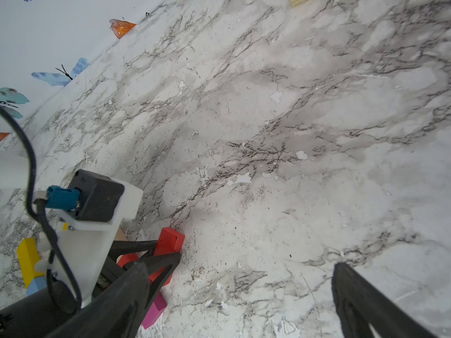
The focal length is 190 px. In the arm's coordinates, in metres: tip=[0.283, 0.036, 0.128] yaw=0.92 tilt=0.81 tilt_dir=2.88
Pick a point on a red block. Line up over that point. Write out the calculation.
Red block: at (170, 238)
Spot straight below the gripper: (278, 248)
Gap right in the picture ≈ -0.130 m
Gap up in the picture ≈ 0.006 m
Picture right, in the arm's axes = (cos(yaw), sin(yaw)) = (cos(0.92), sin(0.92)) = (0.606, 0.796)
Picture up, in the arm's axes = (-sin(yaw), cos(yaw)) = (-0.796, 0.606)
Move = gap right * picture right + gap up * picture up = -0.130 * (0.606, 0.796) + 0.006 * (-0.796, 0.606) = (-0.084, -0.100) m
Goal = tip + move = (0.283, 0.036) + (-0.084, -0.100) = (0.199, -0.064) m
Length of the move = sqrt((-0.084)^2 + (-0.100)^2) = 0.131 m
Lined up to begin with (within 0.02 m)? 0.131 >= 0.02, so no
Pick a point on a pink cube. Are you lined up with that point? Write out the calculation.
Pink cube: at (157, 309)
Spot straight below the gripper: (278, 248)
Gap right in the picture ≈ -0.148 m
Gap up in the picture ≈ -0.070 m
Picture right, in the arm's axes = (cos(yaw), sin(yaw)) = (cos(0.92), sin(0.92)) = (0.606, 0.796)
Picture up, in the arm's axes = (-sin(yaw), cos(yaw)) = (-0.796, 0.606)
Move = gap right * picture right + gap up * picture up = -0.148 * (0.606, 0.796) + (-0.070) * (-0.796, 0.606) = (-0.034, -0.160) m
Goal = tip + move = (0.283, 0.036) + (-0.034, -0.160) = (0.249, -0.124) m
Length of the move = sqrt((-0.034)^2 + (-0.160)^2) = 0.164 m
Lined up (within 0.02 m)? 0.164 >= 0.02, so no
